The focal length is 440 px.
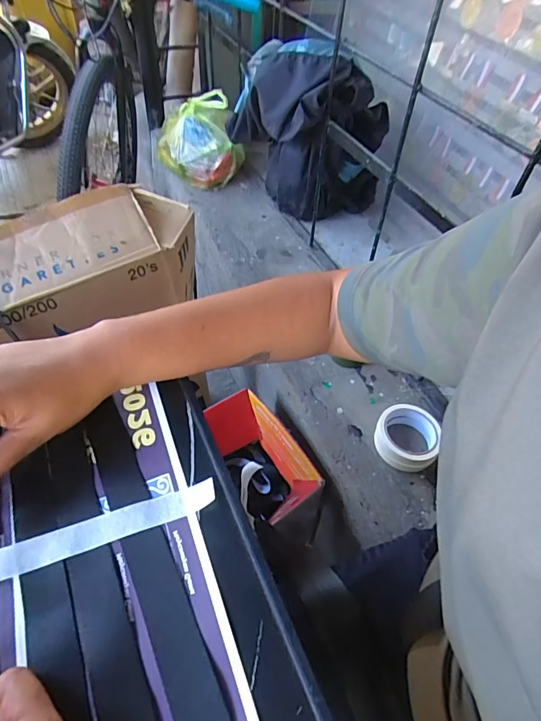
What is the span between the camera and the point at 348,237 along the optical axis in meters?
1.01

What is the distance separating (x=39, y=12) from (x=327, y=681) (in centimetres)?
222.5

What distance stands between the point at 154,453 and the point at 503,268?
24.9 cm

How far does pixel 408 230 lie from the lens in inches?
39.68

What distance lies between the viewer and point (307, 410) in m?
0.72

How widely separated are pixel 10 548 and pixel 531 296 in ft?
1.07

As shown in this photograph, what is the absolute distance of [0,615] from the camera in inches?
9.59

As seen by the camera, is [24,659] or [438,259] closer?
[24,659]

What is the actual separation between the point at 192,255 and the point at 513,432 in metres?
0.61

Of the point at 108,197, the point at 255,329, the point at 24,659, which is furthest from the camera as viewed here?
the point at 108,197

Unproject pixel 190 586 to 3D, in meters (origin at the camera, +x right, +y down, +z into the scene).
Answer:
(-0.046, 0.131, 0.254)

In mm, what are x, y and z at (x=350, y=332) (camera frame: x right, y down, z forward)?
(67, -23, 368)

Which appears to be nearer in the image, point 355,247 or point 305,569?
point 305,569

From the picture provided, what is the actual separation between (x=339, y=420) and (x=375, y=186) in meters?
0.58

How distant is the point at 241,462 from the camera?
0.84 meters

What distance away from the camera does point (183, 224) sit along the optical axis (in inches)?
27.66

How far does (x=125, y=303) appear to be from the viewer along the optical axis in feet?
2.17

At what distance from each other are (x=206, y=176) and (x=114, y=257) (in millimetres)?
551

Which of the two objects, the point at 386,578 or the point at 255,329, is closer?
the point at 255,329

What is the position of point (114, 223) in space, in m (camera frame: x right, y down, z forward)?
(-0.227, -0.201, 0.638)

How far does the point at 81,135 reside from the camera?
1.08 metres

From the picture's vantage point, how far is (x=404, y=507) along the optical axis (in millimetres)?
626

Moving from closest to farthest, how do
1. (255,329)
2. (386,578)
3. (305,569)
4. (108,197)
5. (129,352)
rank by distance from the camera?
(129,352), (255,329), (386,578), (305,569), (108,197)
